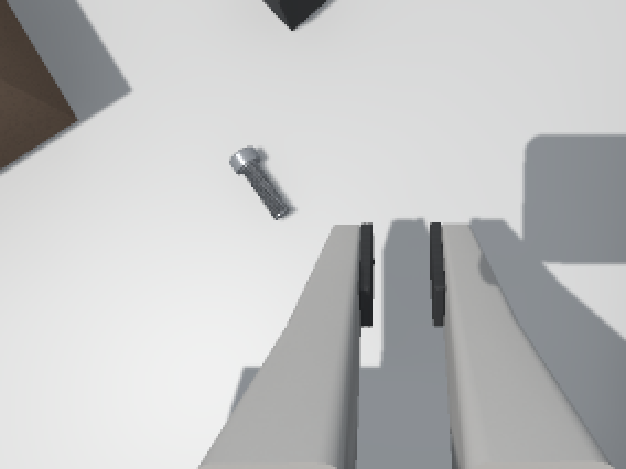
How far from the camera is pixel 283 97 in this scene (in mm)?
192

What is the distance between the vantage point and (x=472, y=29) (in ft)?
0.61

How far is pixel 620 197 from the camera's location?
17.6 centimetres

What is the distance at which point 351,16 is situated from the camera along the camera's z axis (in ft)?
0.63

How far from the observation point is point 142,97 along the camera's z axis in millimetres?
198

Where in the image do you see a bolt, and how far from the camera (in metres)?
(258, 181), 0.185 metres

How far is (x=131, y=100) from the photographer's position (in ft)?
0.65
